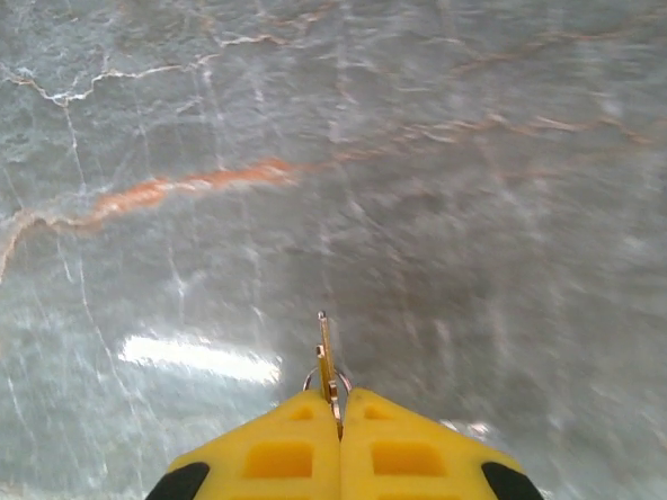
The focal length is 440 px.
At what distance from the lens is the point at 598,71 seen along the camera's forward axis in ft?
0.320

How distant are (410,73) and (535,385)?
81 millimetres

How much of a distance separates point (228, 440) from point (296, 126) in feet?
0.234

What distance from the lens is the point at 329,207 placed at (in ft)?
0.356

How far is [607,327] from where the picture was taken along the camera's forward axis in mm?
103

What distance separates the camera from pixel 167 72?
110mm

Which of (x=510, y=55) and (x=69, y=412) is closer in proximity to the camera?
(x=510, y=55)

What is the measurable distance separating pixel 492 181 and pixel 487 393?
5.2 cm

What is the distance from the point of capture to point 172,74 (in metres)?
0.110

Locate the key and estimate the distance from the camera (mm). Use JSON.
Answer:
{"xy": [326, 359], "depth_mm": 110}

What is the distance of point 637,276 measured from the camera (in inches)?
3.98

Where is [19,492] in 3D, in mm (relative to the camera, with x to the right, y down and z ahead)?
(-91, 70, 129)

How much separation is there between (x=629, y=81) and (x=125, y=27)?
12.1cm

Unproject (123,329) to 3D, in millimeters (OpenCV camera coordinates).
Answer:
(-56, 21, 119)

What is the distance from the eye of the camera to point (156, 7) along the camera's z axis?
0.356 feet

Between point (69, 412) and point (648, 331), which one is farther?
point (69, 412)

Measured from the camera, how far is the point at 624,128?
9.8 cm
